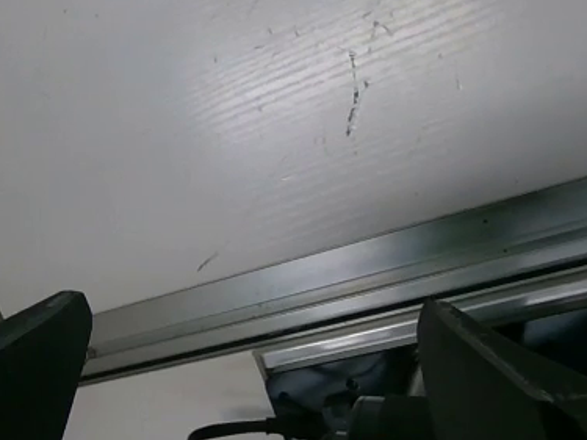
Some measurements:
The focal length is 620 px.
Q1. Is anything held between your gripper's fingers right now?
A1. No, the dark fingers look open, with nothing clearly held between them.

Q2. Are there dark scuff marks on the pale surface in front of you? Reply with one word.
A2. Yes

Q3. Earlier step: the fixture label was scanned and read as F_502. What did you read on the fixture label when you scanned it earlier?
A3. F_502

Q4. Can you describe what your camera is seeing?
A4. A scuffed white surface with metal strips along its edge fills most of the view, with dark gripper fingers at the lower corners and a black cable and dark equipment at the bottom.

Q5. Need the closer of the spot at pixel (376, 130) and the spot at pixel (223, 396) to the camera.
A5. spot at pixel (376, 130)

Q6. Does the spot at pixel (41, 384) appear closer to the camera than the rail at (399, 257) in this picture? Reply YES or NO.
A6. YES

